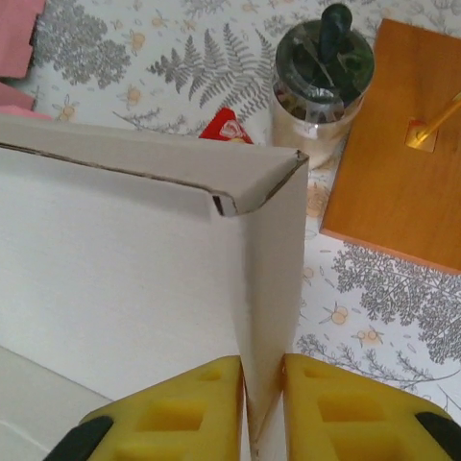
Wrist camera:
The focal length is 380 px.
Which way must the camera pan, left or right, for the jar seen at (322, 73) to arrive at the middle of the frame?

right

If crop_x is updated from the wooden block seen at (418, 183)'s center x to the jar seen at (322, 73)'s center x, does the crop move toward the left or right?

left

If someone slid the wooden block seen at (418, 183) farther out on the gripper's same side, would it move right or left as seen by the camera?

right

